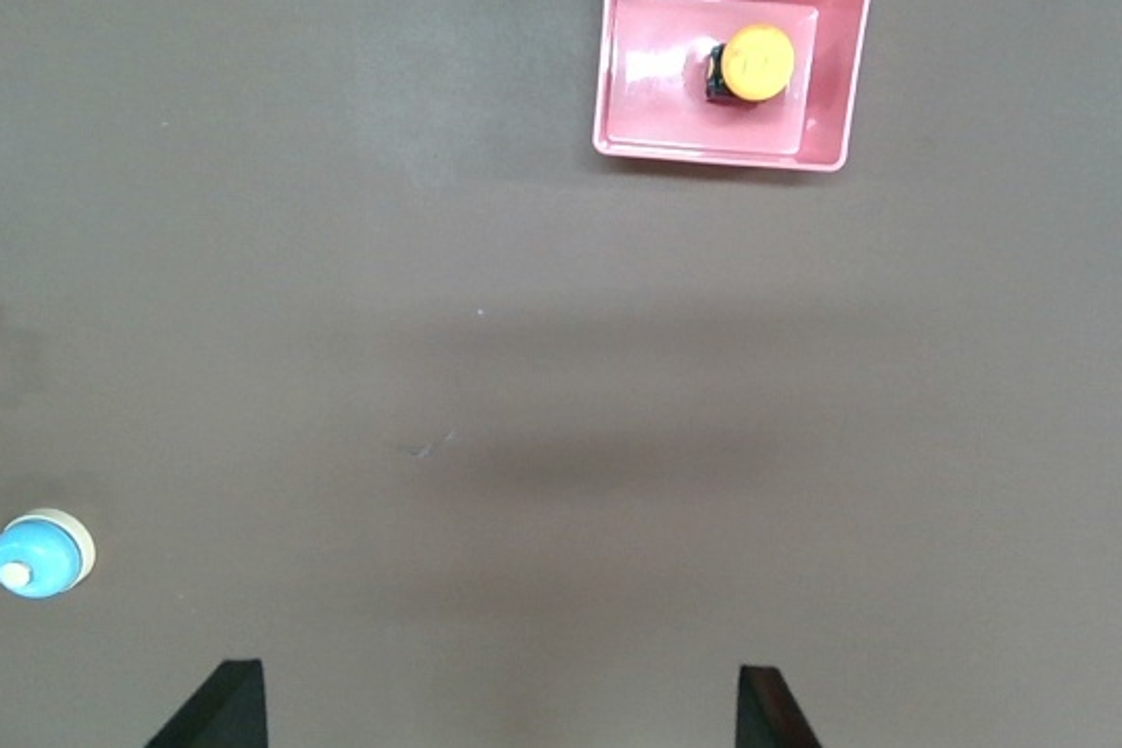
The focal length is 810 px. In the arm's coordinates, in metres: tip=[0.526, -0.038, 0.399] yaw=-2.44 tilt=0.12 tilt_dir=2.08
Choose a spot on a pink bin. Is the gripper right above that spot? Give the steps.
Pink bin: pixel (618, 90)
Going straight down, the gripper lands at: (554, 343)
Gap right in the picture ≈ 0.044 m
Gap up in the picture ≈ 0.165 m
Picture right, in the arm's axes = (cos(yaw), sin(yaw)) = (cos(-2.44), sin(-2.44)) = (-0.764, -0.645)
Picture up, in the arm's axes = (-sin(yaw), cos(yaw)) = (0.645, -0.764)
Move = gap right × picture right + gap up × picture up = 0.044 × (-0.764, -0.645) + 0.165 × (0.645, -0.764) = (0.073, -0.154) m
New position = tip + move = (0.526, -0.038) + (0.073, -0.154) = (0.599, -0.192) m
Distance to move = √(0.073² + (-0.154)²) = 0.170 m
Lined up (within 0.02 m)? 0.170 ≥ 0.02, so no
